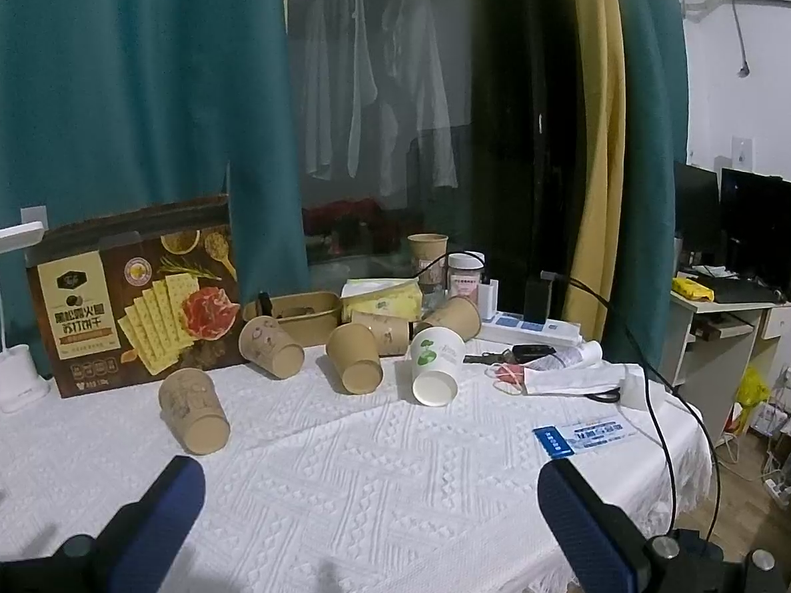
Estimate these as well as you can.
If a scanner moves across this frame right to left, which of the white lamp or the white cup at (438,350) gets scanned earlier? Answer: the white cup
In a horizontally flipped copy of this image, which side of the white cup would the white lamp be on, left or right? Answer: right
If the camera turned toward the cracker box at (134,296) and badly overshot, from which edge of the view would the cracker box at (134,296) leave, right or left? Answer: right
